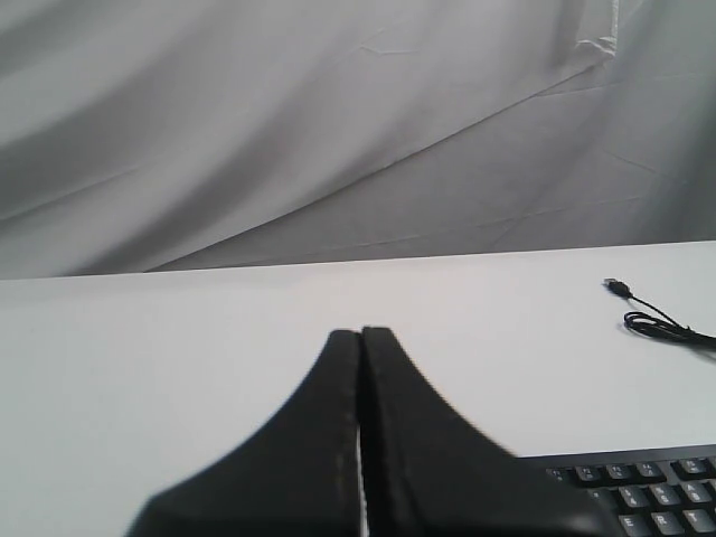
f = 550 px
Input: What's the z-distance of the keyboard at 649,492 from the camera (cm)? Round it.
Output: 22 centimeters
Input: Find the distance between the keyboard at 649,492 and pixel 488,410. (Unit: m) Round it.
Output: 0.10 meters
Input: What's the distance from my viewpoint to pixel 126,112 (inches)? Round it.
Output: 27 inches
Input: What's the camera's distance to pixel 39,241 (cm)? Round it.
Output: 76 centimeters
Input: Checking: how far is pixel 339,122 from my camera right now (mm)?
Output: 683 millimeters
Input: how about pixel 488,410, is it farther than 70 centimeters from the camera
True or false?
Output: false
